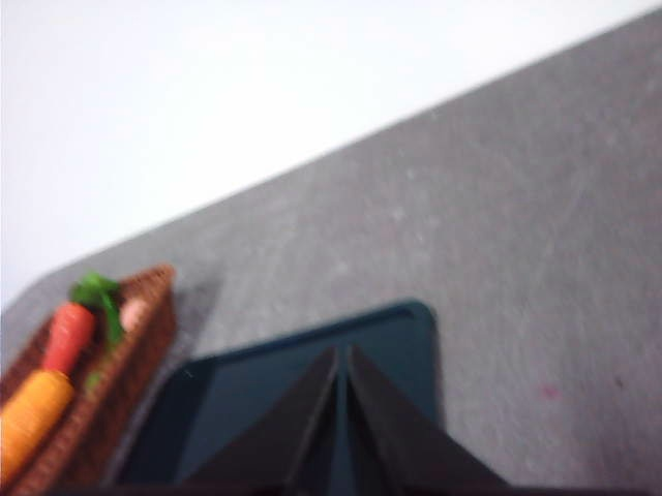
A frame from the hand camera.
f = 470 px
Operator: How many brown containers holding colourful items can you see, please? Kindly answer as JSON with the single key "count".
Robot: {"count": 1}
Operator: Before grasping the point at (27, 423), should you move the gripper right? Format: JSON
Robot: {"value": false}
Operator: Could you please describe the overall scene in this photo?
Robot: The photo shows a tilted, slightly blurry view of a grey speckled surface against a plain white background. A dark, rounded-corner tray-like object lies on the surface, with a brown container of colourful items to its left. Dark gripper fingers are visible at the bottom edge.
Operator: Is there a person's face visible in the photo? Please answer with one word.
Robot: No
